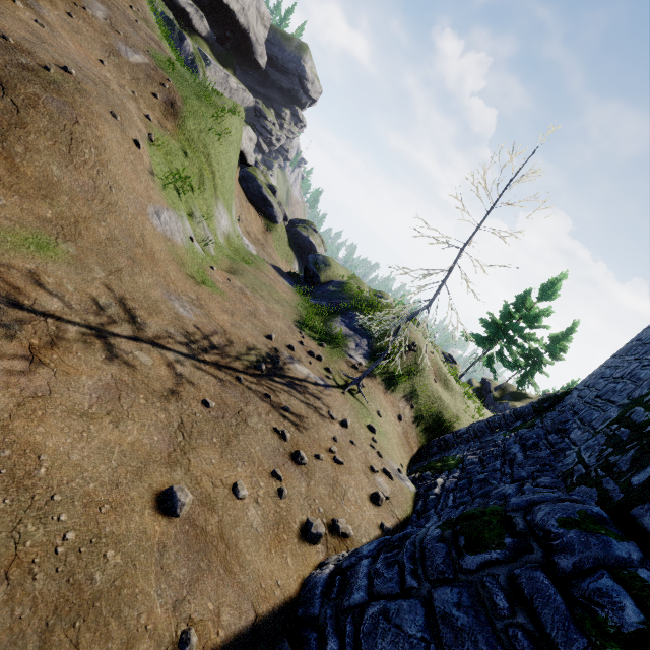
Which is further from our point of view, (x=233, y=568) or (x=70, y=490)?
(x=233, y=568)

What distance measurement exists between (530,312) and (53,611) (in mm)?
31362

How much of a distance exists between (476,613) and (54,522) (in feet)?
12.3

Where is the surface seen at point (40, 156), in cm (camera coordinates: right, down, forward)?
(-596, -352, 680)

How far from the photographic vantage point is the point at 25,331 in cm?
425

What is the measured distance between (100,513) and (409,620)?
10.1ft

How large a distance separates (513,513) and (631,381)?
17.1 feet

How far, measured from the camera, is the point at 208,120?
17.1m

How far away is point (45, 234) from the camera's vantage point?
6.03m

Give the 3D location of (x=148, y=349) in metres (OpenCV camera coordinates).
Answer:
(-3.10, 0.44, 5.72)

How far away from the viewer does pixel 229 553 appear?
11.8ft

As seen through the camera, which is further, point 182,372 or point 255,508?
point 182,372

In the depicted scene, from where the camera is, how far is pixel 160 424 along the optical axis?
178 inches

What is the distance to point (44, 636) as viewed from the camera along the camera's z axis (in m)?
2.26

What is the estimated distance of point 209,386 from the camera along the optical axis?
6035 mm

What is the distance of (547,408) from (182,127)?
19012mm

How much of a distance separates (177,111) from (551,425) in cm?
1890

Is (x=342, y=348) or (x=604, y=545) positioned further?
(x=342, y=348)

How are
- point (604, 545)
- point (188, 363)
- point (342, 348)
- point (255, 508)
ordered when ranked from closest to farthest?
point (604, 545) < point (255, 508) < point (188, 363) < point (342, 348)

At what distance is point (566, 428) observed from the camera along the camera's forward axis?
7.14 metres

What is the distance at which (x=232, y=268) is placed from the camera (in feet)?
50.3

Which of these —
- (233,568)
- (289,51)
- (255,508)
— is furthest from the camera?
(289,51)

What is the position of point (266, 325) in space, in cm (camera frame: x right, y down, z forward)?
(-201, 2, 1117)
